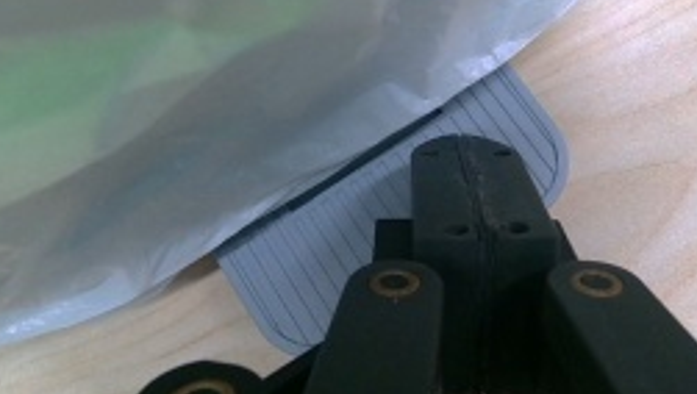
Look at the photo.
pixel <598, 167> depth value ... 12.7cm
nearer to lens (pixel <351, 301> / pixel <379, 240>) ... pixel <351, 301>
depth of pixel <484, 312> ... 8.2cm
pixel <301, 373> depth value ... 6.9cm
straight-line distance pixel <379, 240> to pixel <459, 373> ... 2.3cm
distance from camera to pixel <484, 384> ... 8.5cm
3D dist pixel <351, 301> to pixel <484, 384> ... 2.7cm
